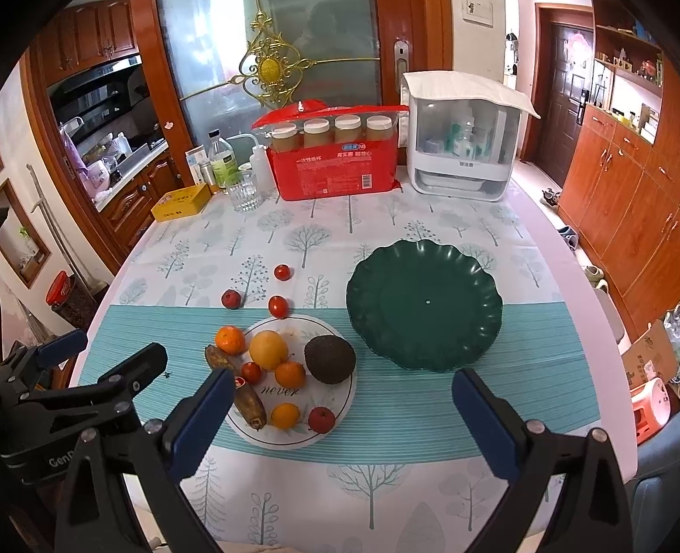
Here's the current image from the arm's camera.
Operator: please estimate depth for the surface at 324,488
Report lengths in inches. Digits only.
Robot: 9.3
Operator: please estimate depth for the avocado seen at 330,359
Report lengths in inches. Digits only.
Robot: 11.9
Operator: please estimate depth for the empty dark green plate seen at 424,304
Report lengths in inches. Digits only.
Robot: 15.3
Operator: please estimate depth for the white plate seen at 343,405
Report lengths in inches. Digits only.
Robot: 12.2
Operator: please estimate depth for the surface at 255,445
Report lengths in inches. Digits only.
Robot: 10.9
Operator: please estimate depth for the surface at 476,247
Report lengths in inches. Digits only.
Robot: 18.6
